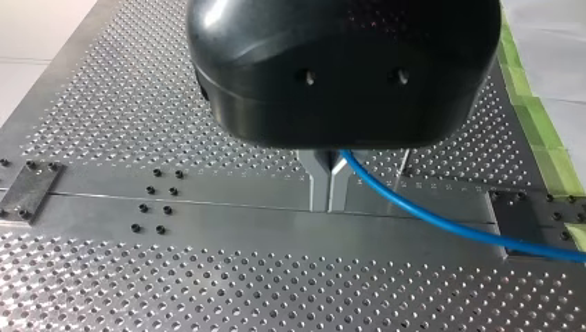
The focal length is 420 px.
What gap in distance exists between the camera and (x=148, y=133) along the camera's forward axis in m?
0.625

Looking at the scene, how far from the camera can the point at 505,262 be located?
49.7 cm

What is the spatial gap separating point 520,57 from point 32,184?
0.827 m

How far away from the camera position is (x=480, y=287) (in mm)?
475

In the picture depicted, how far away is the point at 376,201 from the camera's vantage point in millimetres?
552

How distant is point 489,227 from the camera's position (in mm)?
531

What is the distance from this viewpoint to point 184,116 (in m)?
0.651

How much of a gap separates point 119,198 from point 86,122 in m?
0.170

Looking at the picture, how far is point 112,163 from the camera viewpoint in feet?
1.916

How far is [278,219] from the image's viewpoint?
0.530m

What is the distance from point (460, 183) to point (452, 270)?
14.1 centimetres

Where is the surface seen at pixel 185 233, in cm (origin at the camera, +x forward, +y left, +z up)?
(51.4, 13.7, -6.6)

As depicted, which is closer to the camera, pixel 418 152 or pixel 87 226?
pixel 87 226

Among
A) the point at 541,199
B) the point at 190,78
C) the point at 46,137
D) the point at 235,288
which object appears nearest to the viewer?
the point at 235,288

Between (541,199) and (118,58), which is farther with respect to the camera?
(118,58)

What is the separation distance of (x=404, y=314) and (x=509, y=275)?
0.137 metres

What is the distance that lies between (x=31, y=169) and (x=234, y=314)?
351mm

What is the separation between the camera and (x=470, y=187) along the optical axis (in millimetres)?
572

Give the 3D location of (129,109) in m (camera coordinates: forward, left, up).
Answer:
(0.658, 0.263, 0.108)

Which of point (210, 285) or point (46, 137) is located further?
point (46, 137)

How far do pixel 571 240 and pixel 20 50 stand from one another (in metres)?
2.122

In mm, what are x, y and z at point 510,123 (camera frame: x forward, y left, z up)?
(657, -332, 86)

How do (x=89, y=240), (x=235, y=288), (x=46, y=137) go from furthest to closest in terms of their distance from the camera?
(x=46, y=137), (x=89, y=240), (x=235, y=288)
